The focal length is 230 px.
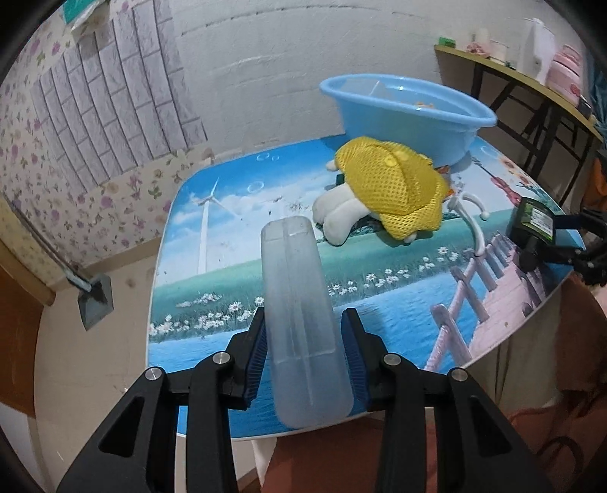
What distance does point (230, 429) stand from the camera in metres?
0.115

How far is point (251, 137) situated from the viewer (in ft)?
2.352

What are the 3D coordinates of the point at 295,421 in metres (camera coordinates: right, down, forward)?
(-0.004, 0.078, 0.088)

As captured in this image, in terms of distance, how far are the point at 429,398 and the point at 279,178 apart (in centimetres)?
26.9

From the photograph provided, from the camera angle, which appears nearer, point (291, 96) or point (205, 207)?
point (205, 207)

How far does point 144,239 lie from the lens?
0.908m

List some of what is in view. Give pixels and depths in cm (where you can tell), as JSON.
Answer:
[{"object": "long frosted plastic case", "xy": [300, 311], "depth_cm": 11.2}, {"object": "dustpan", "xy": [95, 300]}, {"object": "dark-framed side shelf", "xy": [549, 93]}, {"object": "white plush toy", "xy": [338, 212], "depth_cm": 18.9}]

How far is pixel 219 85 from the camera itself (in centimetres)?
54.2

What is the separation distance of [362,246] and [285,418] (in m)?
0.147

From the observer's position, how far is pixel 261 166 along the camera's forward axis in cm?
30.5

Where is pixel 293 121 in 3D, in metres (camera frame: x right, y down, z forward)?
(-0.041, -0.454, 0.708)

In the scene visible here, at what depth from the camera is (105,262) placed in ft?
2.963

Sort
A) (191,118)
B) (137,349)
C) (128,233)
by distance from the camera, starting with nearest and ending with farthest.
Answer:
(191,118), (137,349), (128,233)

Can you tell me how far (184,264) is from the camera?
20.8 centimetres

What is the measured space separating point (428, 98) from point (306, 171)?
0.279 meters

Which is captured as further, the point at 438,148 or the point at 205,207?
the point at 205,207

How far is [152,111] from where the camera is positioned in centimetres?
52.5

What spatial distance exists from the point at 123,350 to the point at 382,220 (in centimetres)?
105.1
